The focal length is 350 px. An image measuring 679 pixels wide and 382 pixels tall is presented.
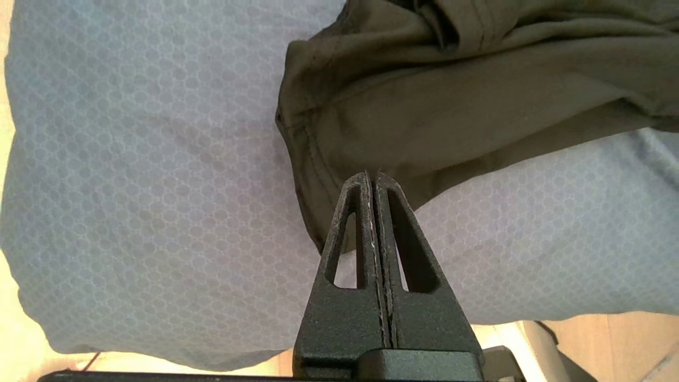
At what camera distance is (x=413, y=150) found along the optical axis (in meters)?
0.173

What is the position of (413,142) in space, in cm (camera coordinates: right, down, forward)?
(3.7, -2.6, 17.4)

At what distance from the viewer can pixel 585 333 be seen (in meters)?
0.836

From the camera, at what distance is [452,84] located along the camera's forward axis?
6.85 inches

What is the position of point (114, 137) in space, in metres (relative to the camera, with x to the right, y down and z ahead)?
(-0.121, -0.031, 0.184)

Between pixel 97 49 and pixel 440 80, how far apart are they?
0.182m

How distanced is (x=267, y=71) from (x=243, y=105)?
22 mm

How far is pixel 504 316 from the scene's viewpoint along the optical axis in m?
0.240

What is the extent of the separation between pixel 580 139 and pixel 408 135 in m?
0.101

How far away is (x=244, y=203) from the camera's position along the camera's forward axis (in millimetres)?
190

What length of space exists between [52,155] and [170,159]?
0.217 feet

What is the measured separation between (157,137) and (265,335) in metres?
0.133

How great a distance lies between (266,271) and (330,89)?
0.107 m

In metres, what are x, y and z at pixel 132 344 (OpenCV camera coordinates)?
(-0.130, 0.094, 0.216)

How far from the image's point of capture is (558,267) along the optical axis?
0.219 metres

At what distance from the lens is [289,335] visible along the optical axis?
0.218m

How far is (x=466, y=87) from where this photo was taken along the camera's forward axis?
0.174 m

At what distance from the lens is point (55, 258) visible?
0.642 feet
